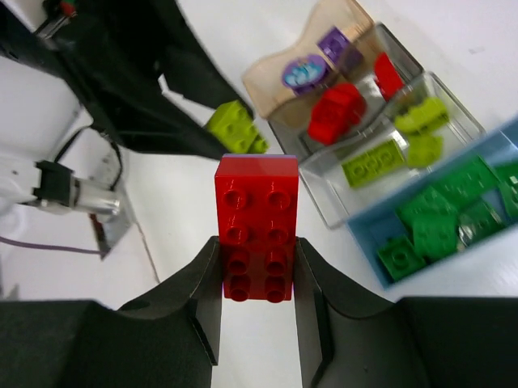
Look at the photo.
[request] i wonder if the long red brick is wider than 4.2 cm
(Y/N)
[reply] N
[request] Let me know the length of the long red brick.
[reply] about 6.4 cm
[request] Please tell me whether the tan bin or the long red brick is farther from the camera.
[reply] the tan bin
